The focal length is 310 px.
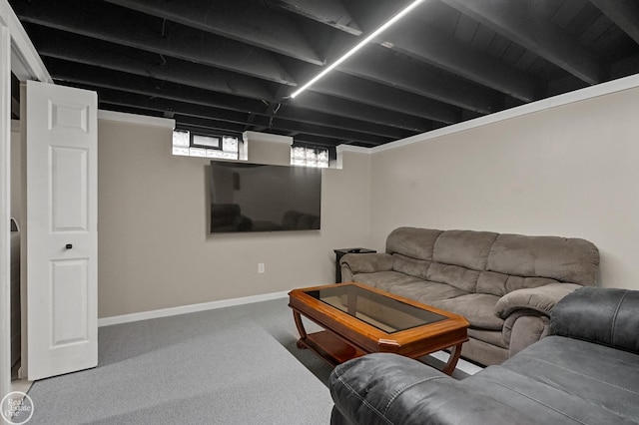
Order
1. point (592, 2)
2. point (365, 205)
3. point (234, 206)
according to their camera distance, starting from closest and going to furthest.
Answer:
point (592, 2), point (234, 206), point (365, 205)

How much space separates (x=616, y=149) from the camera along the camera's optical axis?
2.41 meters

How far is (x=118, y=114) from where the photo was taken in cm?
323

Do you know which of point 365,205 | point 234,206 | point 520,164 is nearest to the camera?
point 520,164

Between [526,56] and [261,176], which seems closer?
[526,56]

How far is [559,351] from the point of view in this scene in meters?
1.59

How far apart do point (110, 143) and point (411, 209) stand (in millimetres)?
3673

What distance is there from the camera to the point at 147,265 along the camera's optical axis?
3.42 metres

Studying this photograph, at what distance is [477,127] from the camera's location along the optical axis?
338cm

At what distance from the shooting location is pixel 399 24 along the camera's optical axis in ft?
6.07

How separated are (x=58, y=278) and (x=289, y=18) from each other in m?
2.46

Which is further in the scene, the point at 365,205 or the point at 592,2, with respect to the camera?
the point at 365,205

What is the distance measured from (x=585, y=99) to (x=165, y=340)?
4.26 meters

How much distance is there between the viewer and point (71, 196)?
2.28 meters

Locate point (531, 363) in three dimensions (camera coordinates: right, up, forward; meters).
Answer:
(1.03, -0.73, 1.48)

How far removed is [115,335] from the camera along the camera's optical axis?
2.95m

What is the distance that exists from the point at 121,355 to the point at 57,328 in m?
0.53

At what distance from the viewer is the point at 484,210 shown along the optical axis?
10.9ft

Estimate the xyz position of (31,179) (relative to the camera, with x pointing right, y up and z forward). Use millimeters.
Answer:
(-2018, 234, 2141)

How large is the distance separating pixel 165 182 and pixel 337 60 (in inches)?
97.4

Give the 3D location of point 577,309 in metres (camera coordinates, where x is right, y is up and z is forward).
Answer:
(1.52, -0.57, 1.79)

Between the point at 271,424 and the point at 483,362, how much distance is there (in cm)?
163
